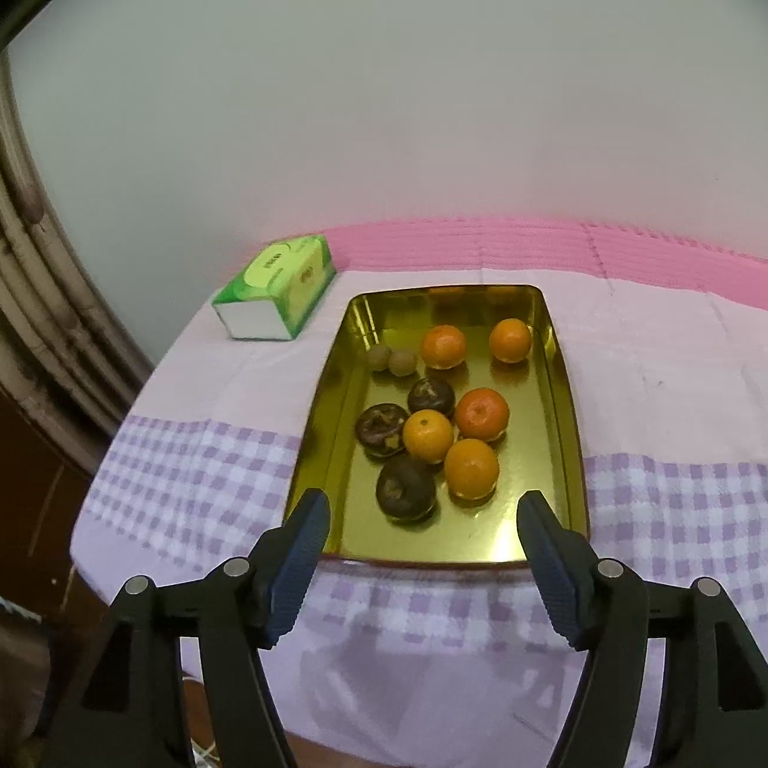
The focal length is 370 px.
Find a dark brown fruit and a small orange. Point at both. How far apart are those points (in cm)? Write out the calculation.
Dark brown fruit: at (405, 491), depth ≈ 22.8 cm
Small orange: at (471, 468), depth ≈ 22.6 cm
Offset across the image ≈ 4.4 cm
Depth offset = 22.8 - 22.6 = 0.2 cm
Straight-line distance = √(offset across the image² + depth offset²) = √(4.4² + 0.2²) = 4.4 cm
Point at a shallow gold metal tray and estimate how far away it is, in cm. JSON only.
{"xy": [539, 449], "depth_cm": 26.2}
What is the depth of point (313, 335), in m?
0.378
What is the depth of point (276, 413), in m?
0.313
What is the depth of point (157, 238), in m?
0.590
